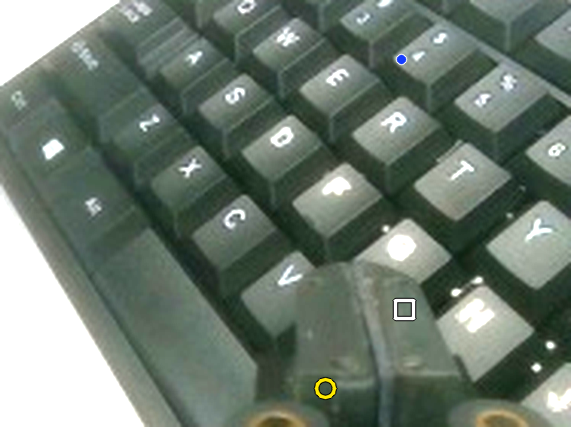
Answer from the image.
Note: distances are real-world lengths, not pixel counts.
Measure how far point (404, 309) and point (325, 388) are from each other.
0.020 m
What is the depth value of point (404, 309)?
0.088 m
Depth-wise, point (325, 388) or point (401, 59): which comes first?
point (325, 388)
